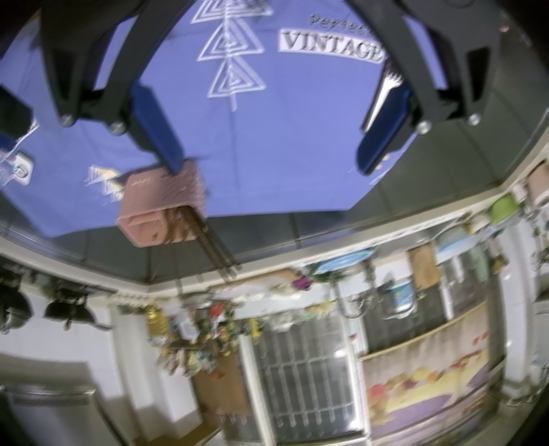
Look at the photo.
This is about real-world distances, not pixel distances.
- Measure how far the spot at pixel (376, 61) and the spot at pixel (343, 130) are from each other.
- 0.157 m
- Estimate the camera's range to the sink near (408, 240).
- 0.938 m
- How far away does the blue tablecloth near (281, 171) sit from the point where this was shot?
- 0.447 m
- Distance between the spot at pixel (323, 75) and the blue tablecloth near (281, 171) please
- 0.229 m
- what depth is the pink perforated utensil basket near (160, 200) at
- 0.319 m
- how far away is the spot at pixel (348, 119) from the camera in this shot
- 0.334 m
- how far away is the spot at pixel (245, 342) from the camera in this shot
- 1.278 m
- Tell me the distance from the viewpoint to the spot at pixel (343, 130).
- 0.358 m
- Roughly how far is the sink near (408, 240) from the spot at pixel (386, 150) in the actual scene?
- 1.091 m
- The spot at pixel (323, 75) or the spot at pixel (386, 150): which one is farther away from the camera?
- the spot at pixel (323, 75)
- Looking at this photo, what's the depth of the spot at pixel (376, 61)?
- 0.222 m
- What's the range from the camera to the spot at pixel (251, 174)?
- 0.441 m
